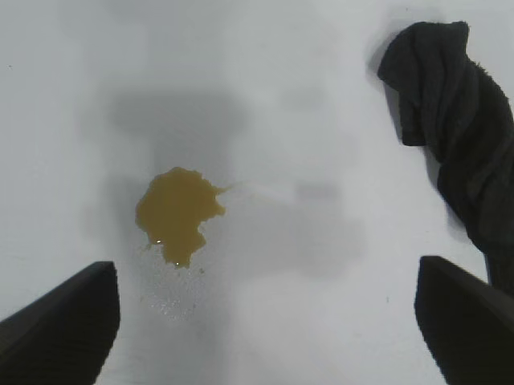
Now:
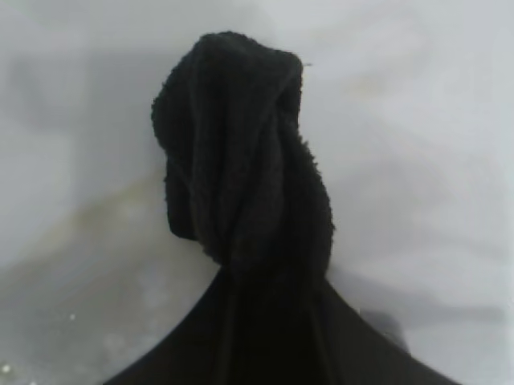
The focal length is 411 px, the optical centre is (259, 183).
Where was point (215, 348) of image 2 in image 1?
on the gripper
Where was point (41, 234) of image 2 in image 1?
[159, 173]
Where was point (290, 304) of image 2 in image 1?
on the gripper
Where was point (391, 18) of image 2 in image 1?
[307, 33]
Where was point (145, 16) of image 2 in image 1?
[190, 57]
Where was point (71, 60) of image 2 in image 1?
[159, 86]
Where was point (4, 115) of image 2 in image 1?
[131, 120]
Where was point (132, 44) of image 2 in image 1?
[186, 72]
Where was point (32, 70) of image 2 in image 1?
[141, 95]
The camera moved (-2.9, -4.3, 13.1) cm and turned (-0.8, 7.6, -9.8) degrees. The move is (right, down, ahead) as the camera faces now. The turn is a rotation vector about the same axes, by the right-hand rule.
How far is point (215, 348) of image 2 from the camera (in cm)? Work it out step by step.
Same point in image 1: it moves with the camera, so can't triangulate
Depth ≈ 7.4 cm
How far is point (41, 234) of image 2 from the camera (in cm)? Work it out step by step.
Same point in image 1: (159, 173)
Lens distortion: small
With the camera's turn undone = (159, 173) rotated by (0.8, -7.6, 9.8) degrees = (103, 144)
Parallax in y = 144 - 234 = -90 px
Pixels from centre = 144 - 183 = -39 px
Depth = (focal length · move down - pixels from centre · move ahead) / parallax = (411 · (-4.3) - (-39) · 13.1) / (-90) = (-1767.3 - (-510.9)) / (-90) = -1256.4 / (-90) = 14.0 cm
